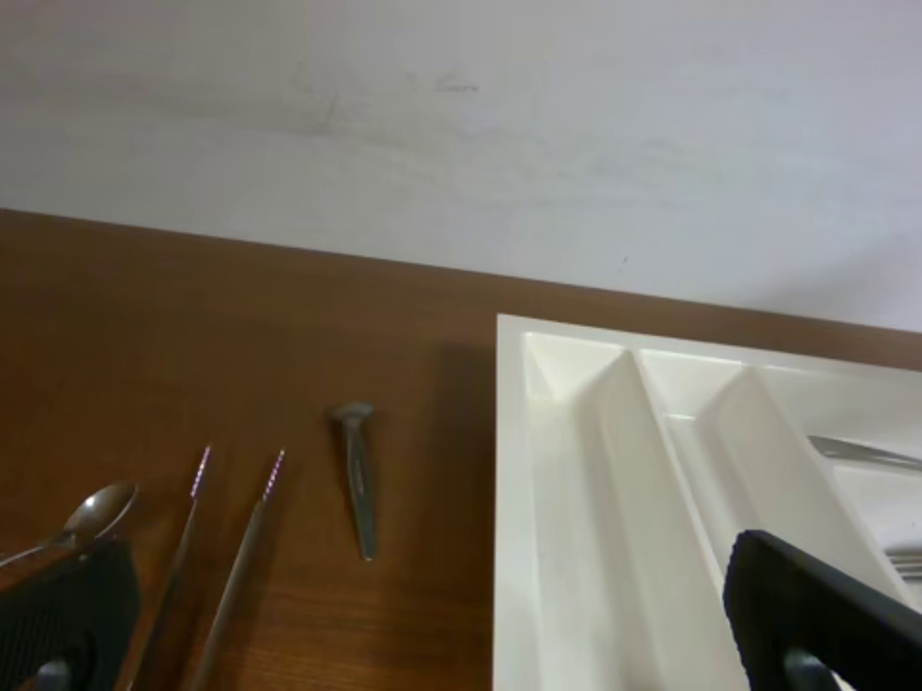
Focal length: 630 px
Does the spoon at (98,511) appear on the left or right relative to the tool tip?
left
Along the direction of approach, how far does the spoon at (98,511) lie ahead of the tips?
16.7cm
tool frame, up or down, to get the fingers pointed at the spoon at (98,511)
down
